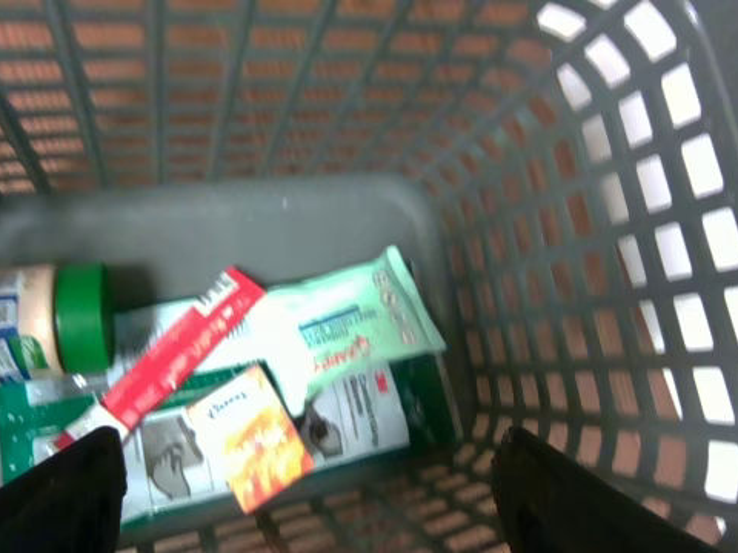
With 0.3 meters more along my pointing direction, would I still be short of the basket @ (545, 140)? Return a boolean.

false

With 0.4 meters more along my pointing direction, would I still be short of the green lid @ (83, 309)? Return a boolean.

false

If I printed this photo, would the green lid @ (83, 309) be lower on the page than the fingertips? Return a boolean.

false

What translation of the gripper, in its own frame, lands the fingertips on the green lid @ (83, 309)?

0.12 meters left, 0.06 meters down, 0.16 meters forward

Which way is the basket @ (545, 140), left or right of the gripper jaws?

right

